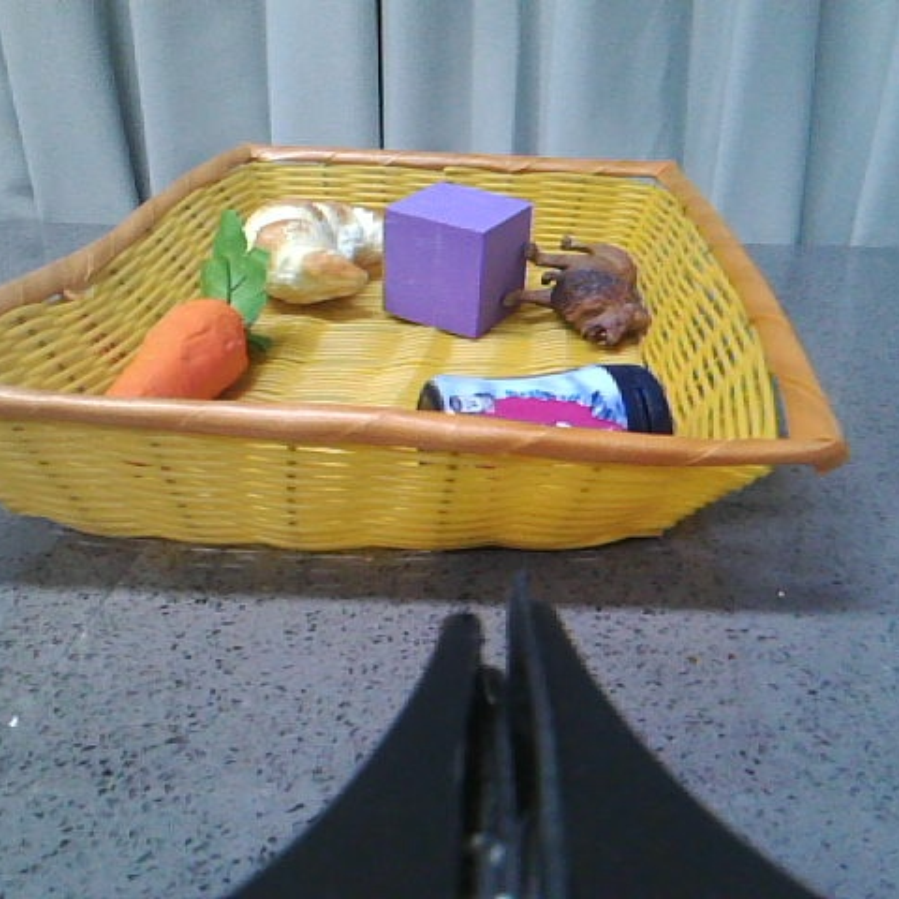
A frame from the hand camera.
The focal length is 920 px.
the purple block width, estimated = 8.0 cm
